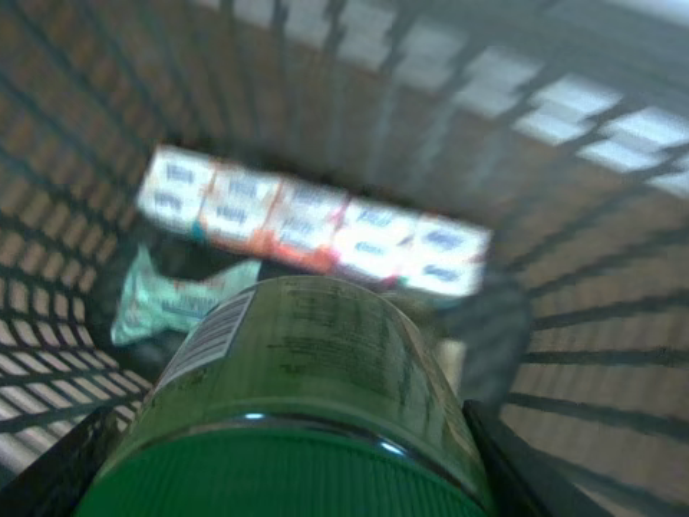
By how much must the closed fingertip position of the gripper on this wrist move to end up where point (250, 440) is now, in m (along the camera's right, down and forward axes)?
(-0.003, -0.009, -0.030)

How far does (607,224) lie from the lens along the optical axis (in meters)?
0.293

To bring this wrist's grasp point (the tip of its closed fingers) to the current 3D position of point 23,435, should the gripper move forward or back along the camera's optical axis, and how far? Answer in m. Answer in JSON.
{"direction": "forward", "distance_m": 0.116}

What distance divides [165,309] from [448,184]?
237mm

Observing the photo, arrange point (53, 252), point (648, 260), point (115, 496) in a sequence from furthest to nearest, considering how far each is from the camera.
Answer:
point (53, 252), point (648, 260), point (115, 496)

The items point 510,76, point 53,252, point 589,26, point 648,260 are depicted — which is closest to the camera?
point 589,26

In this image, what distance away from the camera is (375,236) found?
13.69 inches

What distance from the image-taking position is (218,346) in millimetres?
87

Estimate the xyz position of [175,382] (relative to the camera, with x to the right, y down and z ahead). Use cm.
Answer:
(-3.0, 2.2, 8.0)

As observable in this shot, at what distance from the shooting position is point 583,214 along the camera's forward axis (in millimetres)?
302

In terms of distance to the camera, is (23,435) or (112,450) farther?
(23,435)

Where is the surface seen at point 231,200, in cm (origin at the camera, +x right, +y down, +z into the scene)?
(-8.9, -4.6, 36.0)

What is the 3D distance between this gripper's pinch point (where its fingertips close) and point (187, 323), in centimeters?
29.5

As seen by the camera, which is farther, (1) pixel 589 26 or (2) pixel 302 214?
(2) pixel 302 214

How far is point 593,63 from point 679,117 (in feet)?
0.144

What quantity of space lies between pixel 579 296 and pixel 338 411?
307 mm

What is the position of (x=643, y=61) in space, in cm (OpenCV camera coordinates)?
(12.1, -8.1, 20.2)

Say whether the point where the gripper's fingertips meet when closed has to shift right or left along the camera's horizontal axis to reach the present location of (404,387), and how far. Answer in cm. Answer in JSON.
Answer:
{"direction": "right", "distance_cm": 2.1}

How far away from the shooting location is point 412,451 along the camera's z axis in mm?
71

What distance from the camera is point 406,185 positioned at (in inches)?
14.44

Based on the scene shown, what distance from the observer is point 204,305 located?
0.361m

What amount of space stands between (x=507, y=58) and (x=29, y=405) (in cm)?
30.4

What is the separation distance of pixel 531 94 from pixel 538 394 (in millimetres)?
214

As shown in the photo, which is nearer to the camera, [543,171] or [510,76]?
[510,76]

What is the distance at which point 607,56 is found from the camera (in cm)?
20.4

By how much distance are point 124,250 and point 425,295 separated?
0.873 ft

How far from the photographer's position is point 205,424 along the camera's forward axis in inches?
2.64
